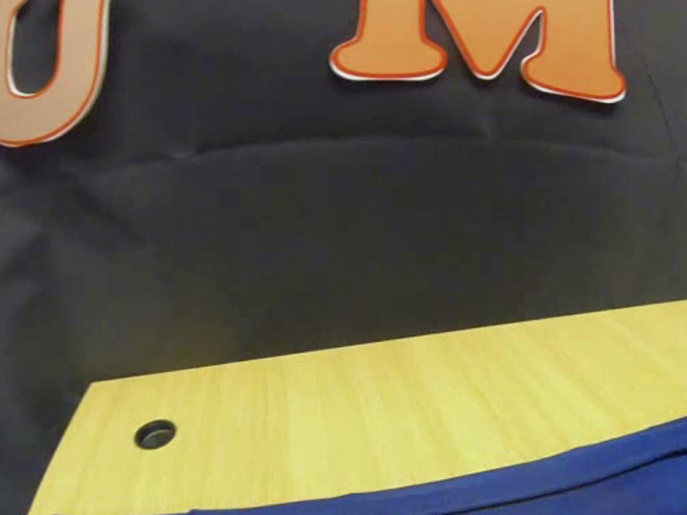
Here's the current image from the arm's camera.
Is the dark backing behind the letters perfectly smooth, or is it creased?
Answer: Creased in places
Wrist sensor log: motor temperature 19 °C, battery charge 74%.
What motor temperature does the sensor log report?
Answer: The reported motor temperature is 19 °C.
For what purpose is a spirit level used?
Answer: A spirit level is used to check whether a surface is horizontal or vertical.
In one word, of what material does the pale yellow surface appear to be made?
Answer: Wood
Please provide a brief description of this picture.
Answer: A pale wooden tabletop with a round dark hole near one corner stands against a black backdrop bearing large orange letters, with blue fabric along the bottom edge.
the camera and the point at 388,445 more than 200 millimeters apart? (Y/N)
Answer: Y.
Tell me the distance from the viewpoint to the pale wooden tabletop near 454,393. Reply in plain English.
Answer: The camera is 511 millimeters from the pale wooden tabletop near 454,393.
